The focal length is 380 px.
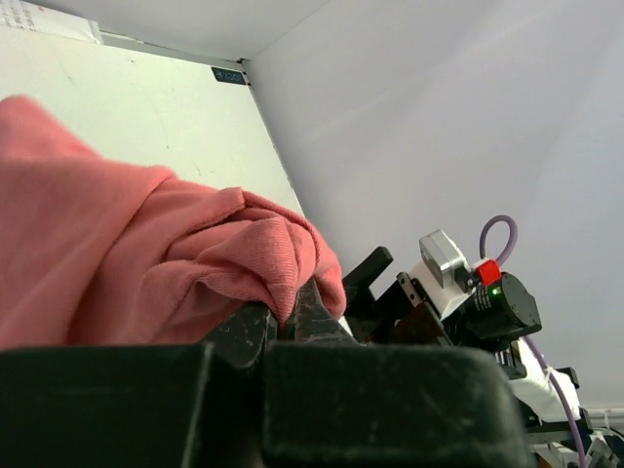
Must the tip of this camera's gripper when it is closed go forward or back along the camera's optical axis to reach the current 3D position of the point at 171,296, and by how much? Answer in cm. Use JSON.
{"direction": "back", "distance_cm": 3.2}

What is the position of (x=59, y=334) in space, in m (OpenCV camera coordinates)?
(-0.086, 0.034, 0.134)

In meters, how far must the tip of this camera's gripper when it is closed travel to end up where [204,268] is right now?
0.043

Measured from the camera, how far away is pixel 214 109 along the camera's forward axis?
2.573 feet

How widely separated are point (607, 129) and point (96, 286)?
0.831 m

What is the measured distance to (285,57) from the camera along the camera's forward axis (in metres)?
0.921

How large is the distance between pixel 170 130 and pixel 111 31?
19.4 centimetres

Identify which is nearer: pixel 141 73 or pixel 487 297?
pixel 487 297

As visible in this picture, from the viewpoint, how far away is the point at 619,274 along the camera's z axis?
709 mm

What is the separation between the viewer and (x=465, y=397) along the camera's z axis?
3.2cm

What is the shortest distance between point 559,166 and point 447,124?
0.224 meters

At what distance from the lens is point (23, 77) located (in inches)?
19.22

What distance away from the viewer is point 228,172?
0.758 metres

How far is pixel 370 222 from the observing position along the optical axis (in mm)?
925

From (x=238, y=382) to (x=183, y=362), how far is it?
0.51 inches

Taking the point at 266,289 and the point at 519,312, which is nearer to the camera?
the point at 266,289

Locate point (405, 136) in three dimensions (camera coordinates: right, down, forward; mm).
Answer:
(220, -221, 838)

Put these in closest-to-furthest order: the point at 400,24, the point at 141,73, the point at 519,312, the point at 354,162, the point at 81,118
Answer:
the point at 519,312, the point at 81,118, the point at 141,73, the point at 400,24, the point at 354,162

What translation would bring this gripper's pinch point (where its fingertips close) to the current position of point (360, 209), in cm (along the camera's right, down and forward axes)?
(14.0, -8.6, 77.8)

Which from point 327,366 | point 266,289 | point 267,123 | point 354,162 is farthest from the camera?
point 267,123

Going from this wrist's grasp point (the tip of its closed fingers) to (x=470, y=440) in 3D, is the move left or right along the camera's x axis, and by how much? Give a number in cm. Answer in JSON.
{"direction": "right", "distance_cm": 1.8}

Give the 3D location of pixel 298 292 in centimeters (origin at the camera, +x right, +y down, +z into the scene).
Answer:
(-0.2, 1.7, 11.6)

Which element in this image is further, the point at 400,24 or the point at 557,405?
the point at 400,24

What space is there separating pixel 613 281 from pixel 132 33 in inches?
39.41

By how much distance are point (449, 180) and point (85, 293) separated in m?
0.794

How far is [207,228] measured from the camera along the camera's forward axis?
0.442 feet

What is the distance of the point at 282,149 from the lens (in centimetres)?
98.5
